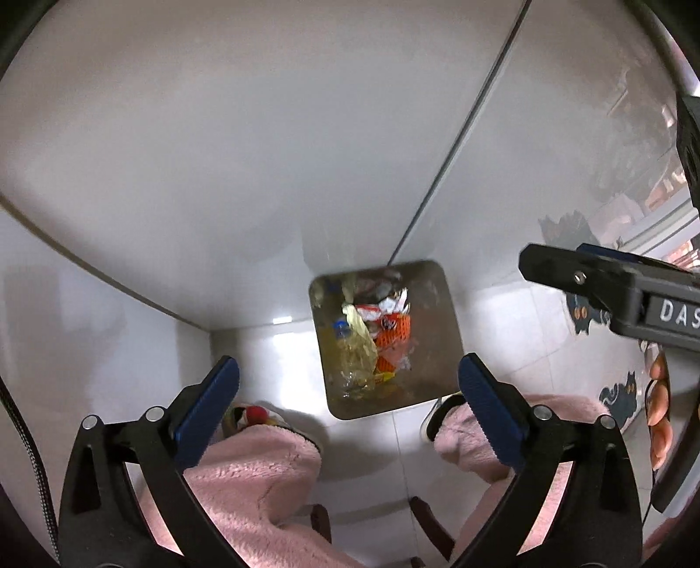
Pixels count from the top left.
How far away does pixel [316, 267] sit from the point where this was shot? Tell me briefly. I'd estimate 34.1 centimeters.
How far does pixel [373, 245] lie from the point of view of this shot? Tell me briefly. That's 31.0 centimeters.
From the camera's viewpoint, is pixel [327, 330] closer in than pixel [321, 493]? Yes.
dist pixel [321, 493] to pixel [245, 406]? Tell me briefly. Somewhere around 30.3 centimeters.
